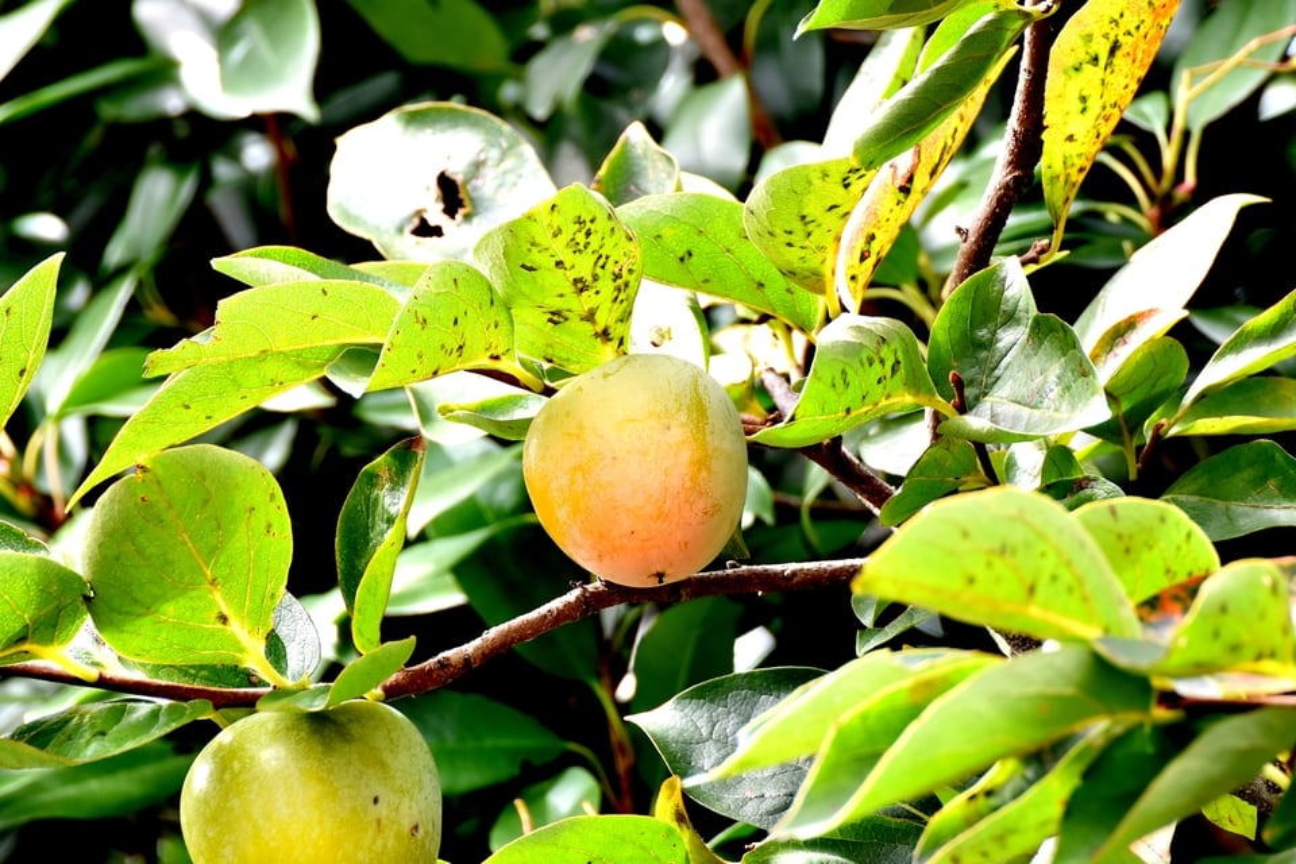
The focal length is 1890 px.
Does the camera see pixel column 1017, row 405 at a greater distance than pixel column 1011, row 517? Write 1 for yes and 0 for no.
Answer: 1
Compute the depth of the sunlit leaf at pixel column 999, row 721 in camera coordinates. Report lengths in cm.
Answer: Relative to the camera, the sunlit leaf at pixel column 999, row 721 sits at a depth of 44.8 centimeters.
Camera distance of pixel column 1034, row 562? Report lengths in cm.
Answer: Looking through the camera, pixel column 1034, row 562 is about 46.2 centimeters away.
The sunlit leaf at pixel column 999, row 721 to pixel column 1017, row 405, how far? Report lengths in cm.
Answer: Taking depth into account, the sunlit leaf at pixel column 999, row 721 and pixel column 1017, row 405 are 20.2 centimeters apart.
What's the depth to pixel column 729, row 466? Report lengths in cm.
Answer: From the lens, pixel column 729, row 466 is about 65.0 centimeters away.
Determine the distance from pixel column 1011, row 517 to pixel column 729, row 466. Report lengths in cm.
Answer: The actual distance between pixel column 1011, row 517 and pixel column 729, row 466 is close to 20.3 centimeters.
